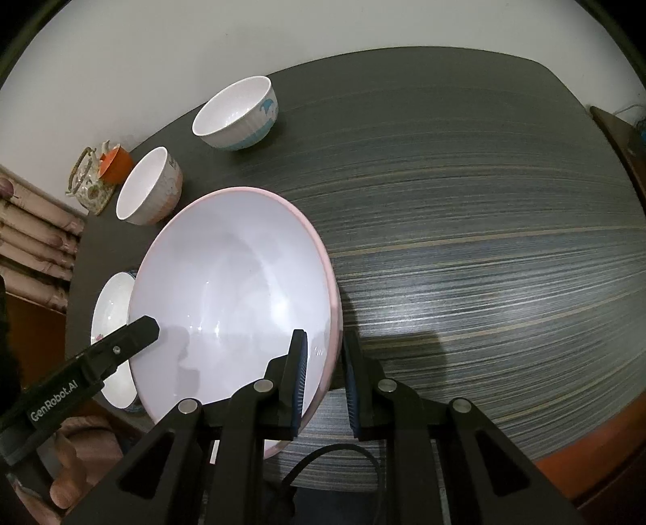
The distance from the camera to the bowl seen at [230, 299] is 18 cm.
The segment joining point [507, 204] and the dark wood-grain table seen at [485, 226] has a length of 4 cm.
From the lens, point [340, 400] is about 19 cm away.
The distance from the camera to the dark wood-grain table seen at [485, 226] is 19 cm.
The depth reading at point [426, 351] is 18 cm.
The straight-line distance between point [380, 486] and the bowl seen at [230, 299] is 21 cm.
